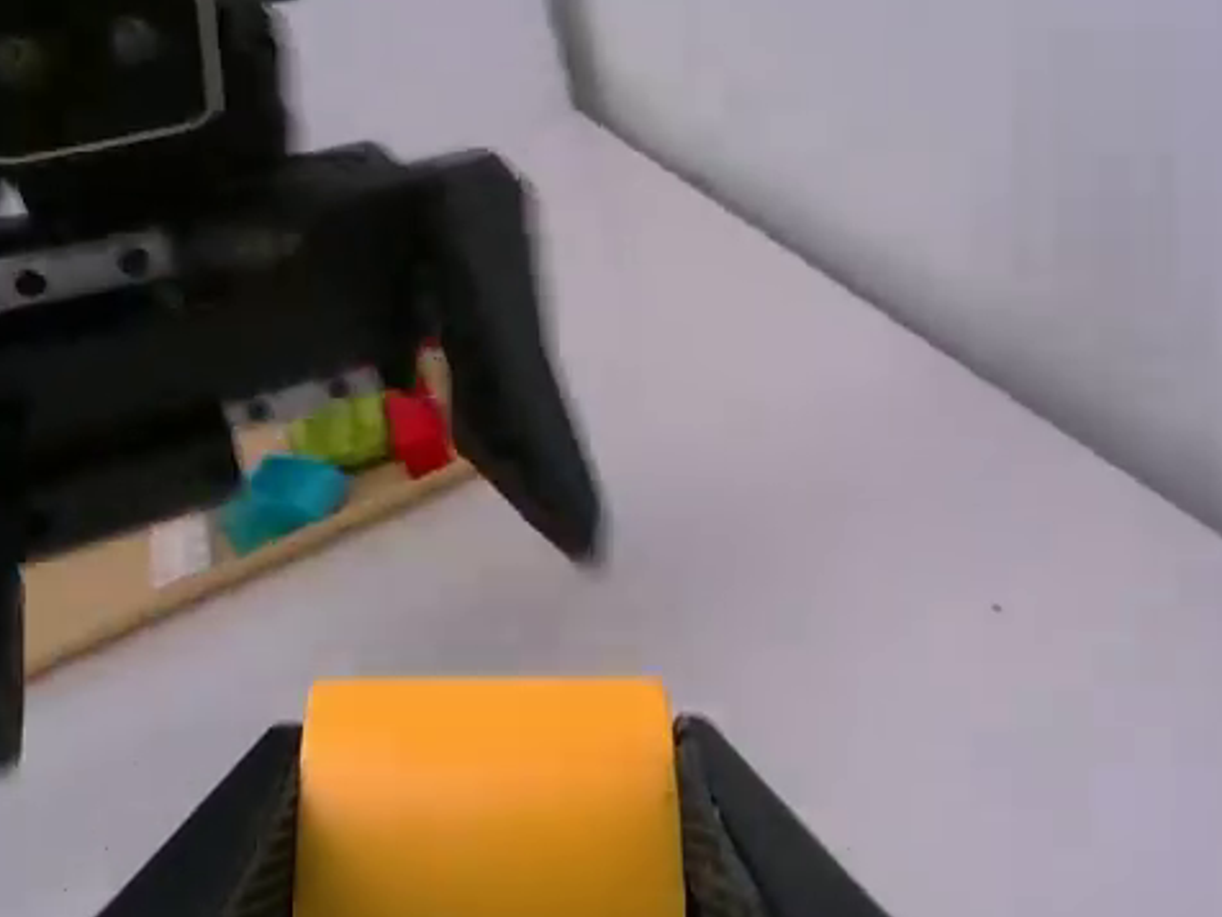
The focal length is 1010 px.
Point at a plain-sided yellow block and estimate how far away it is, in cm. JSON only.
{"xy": [486, 848], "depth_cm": 8.1}
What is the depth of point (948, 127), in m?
0.478
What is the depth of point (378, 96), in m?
0.810
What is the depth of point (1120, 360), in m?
0.436
